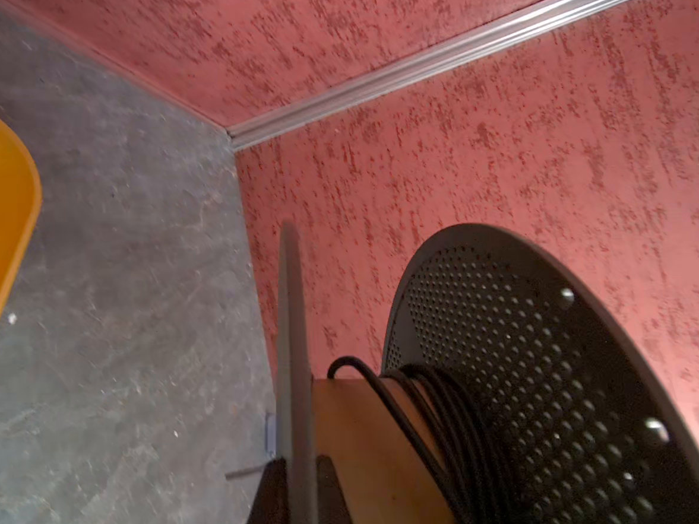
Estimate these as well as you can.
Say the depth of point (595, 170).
67.6 centimeters
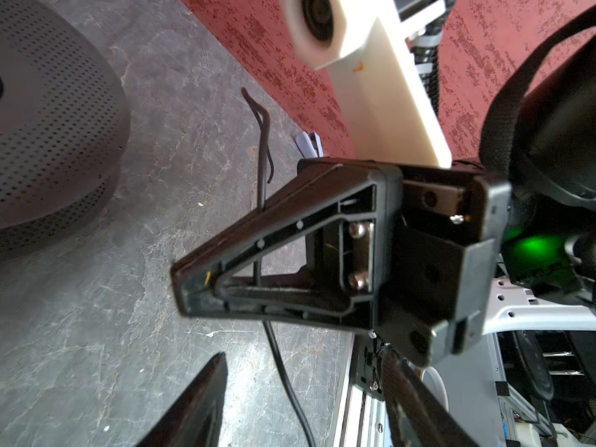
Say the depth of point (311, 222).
9.2 centimeters
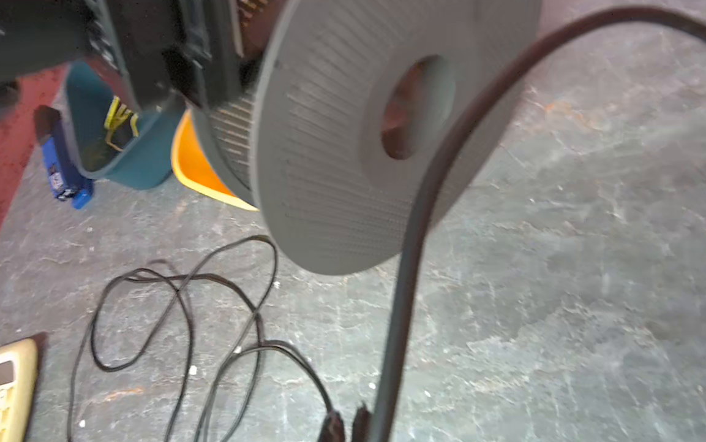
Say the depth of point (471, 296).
27.6 centimeters
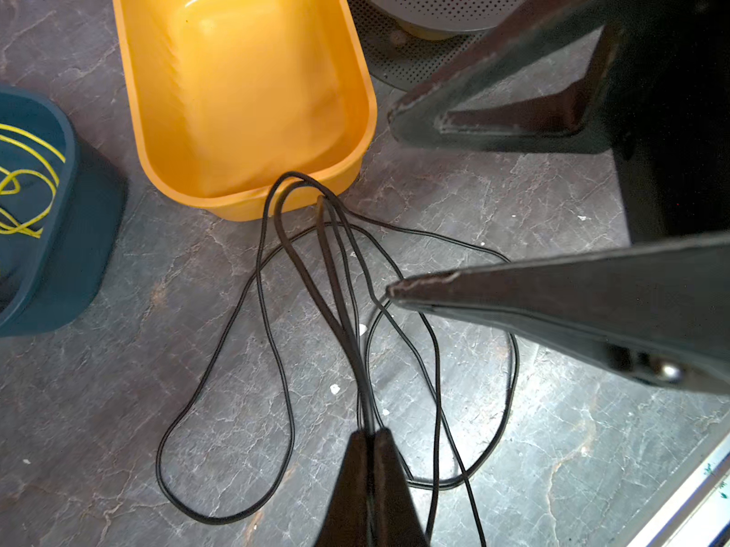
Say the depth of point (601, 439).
24.4 centimeters
